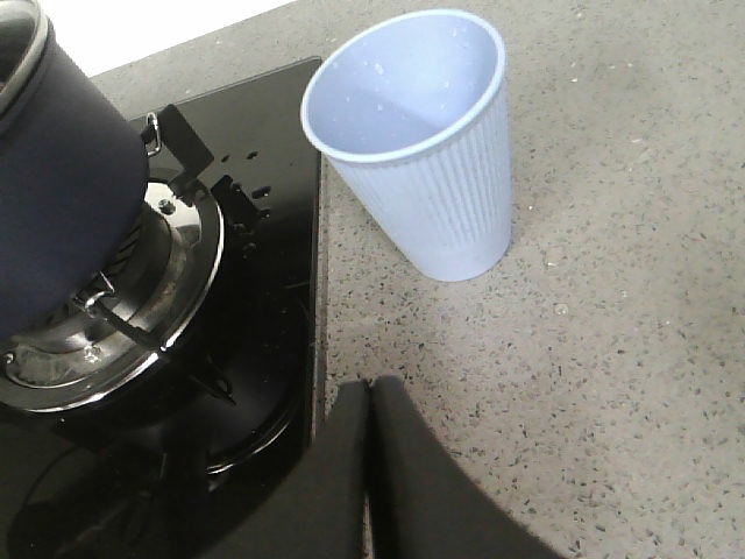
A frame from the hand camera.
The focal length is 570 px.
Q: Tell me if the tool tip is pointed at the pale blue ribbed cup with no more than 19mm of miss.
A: Nope.
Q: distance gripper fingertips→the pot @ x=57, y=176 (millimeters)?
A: Approximately 208mm.
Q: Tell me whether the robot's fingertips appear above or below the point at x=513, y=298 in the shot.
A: Below.
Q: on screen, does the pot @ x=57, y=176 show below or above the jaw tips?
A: Above.
